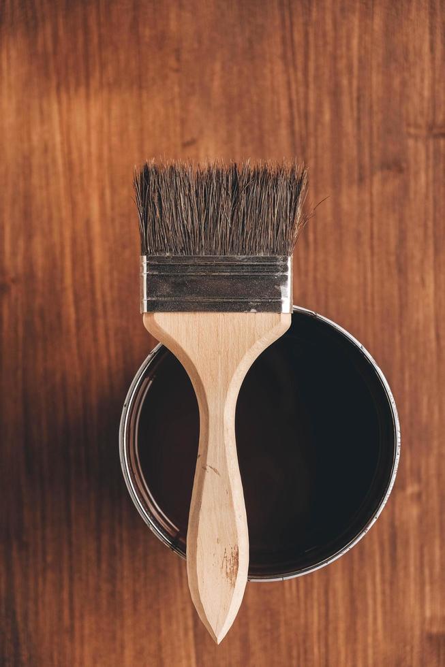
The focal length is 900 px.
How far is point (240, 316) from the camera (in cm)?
36.9
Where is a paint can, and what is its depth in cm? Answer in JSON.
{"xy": [279, 448], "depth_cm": 43.0}
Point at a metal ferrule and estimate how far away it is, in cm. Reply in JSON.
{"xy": [215, 284], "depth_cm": 37.0}
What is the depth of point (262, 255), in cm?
37.3
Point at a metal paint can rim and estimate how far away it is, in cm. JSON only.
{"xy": [140, 497], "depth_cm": 40.2}
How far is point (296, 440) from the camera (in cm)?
43.0
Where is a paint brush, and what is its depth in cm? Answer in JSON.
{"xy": [216, 331], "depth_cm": 36.8}
